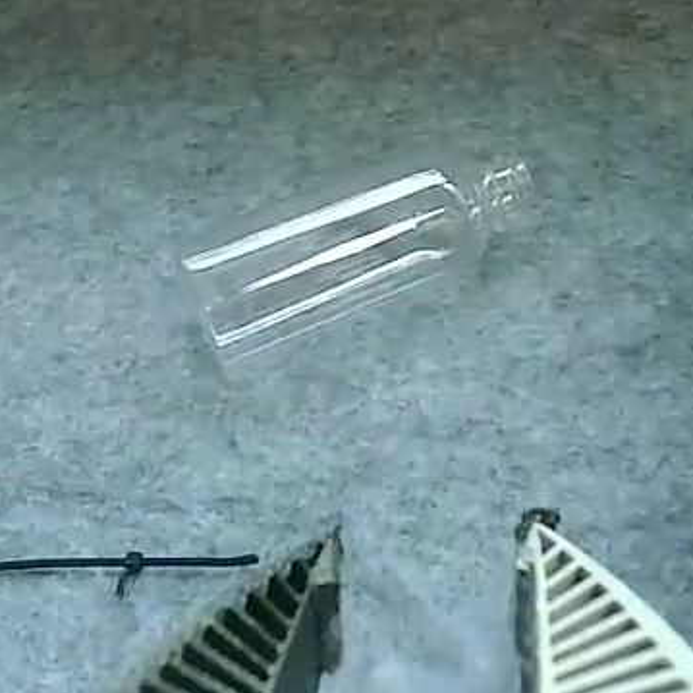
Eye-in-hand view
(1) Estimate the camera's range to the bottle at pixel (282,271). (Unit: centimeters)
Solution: The bottle at pixel (282,271) sits about 28.9 centimeters away.
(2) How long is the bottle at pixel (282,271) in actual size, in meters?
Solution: It comes to about 0.123 meters.
